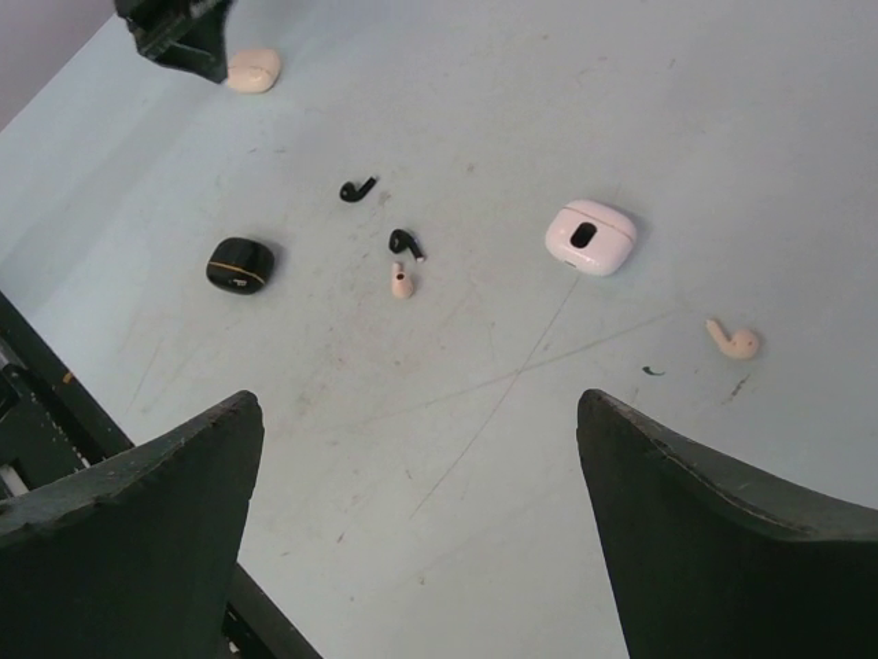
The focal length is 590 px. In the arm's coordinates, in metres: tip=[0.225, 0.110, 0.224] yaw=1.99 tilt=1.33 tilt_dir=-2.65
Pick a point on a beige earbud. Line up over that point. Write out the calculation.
Beige earbud: pixel (740, 346)
Spot straight below the gripper: (536, 515)
Error right in the picture: about 0.125 m
Error up in the picture: about 0.086 m
Picture right, in the arm's axes = (cos(yaw), sin(yaw)) = (cos(1.99), sin(1.99)) = (-0.407, 0.913)
Picture up, in the arm's axes = (-sin(yaw), cos(yaw)) = (-0.913, -0.407)
Move = error right * picture right + error up * picture up = 0.125 * (-0.407, 0.913) + 0.086 * (-0.913, -0.407) = (-0.129, 0.079) m
Target = tip + move = (0.225, 0.110) + (-0.129, 0.079) = (0.096, 0.189) m
Length of the move = sqrt((-0.129)^2 + 0.079^2) = 0.151 m
Lined up to begin with (within 0.02 m)? 0.151 >= 0.02, so no
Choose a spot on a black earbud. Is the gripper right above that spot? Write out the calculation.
Black earbud: pixel (351, 192)
Spot straight below the gripper: (536, 515)
Error right in the picture: about -0.120 m
Error up in the picture: about 0.249 m
Picture right, in the arm's axes = (cos(yaw), sin(yaw)) = (cos(1.99), sin(1.99)) = (-0.407, 0.913)
Picture up, in the arm's axes = (-sin(yaw), cos(yaw)) = (-0.913, -0.407)
Move = error right * picture right + error up * picture up = -0.120 * (-0.407, 0.913) + 0.249 * (-0.913, -0.407) = (-0.178, -0.211) m
Target = tip + move = (0.225, 0.110) + (-0.178, -0.211) = (0.047, -0.101) m
Length of the move = sqrt((-0.178)^2 + (-0.211)^2) = 0.276 m
Lined up (within 0.02 m)? 0.276 >= 0.02, so no
